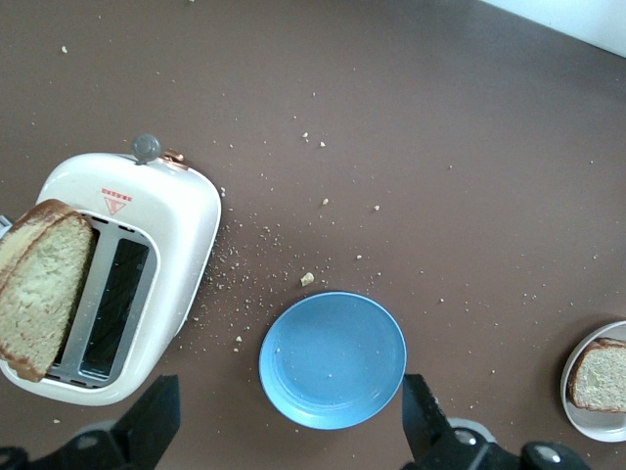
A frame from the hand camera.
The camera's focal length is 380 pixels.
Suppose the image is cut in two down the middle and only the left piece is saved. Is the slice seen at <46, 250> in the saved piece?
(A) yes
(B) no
A
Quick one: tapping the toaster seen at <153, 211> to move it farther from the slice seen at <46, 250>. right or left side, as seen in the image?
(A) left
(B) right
A
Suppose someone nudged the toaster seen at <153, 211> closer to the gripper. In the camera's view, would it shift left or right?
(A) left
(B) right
B
